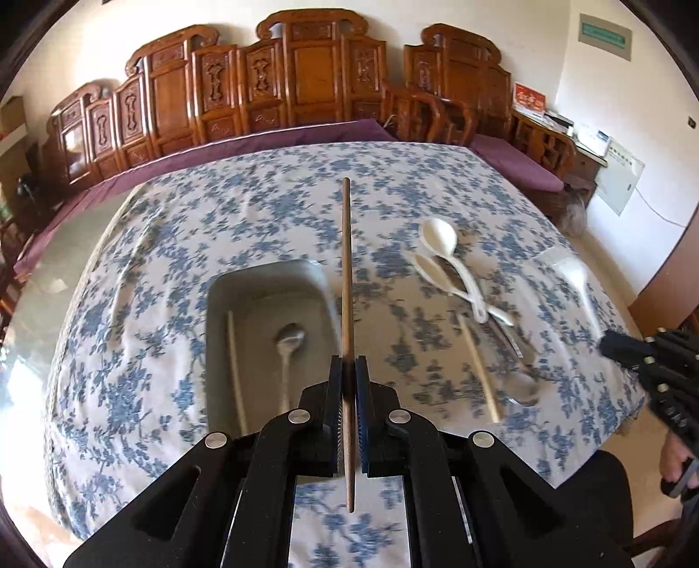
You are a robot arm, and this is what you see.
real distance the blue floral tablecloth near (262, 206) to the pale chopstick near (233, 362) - 290mm.
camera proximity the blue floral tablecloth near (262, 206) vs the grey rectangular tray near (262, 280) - The grey rectangular tray.
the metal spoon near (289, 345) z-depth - 262mm.
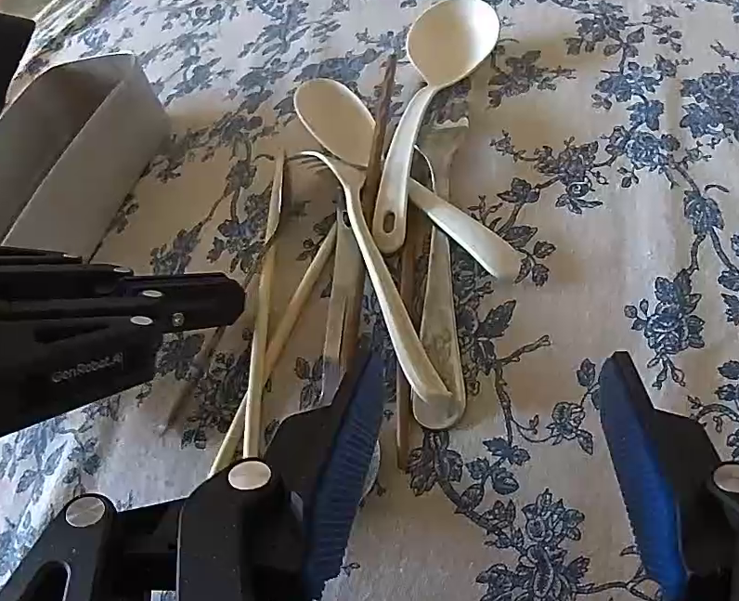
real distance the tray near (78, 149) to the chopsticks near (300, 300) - 157mm.
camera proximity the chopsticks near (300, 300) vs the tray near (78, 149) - The chopsticks.
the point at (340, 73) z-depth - 333mm.
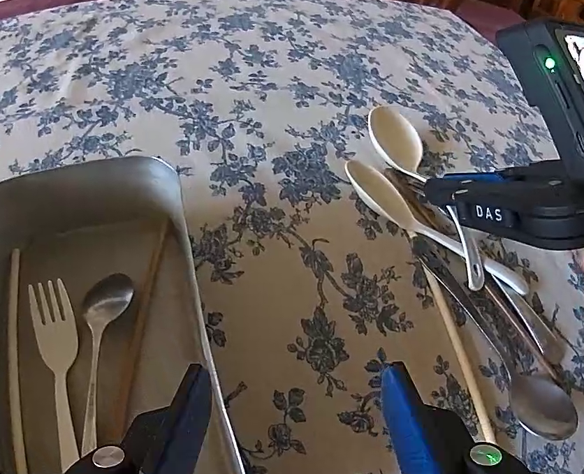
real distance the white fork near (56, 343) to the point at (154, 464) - 156mm.
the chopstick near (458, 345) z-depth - 238mm.
